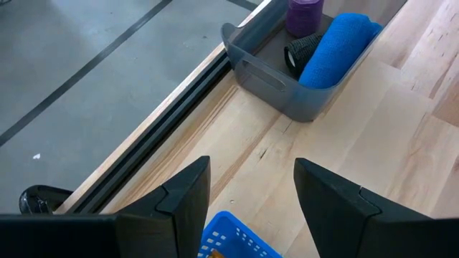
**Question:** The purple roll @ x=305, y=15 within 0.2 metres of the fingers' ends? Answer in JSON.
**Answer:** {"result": false}

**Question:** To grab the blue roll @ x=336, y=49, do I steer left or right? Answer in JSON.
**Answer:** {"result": "right"}

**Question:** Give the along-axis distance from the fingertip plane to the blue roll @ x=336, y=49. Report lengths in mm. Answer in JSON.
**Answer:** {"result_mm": 162}

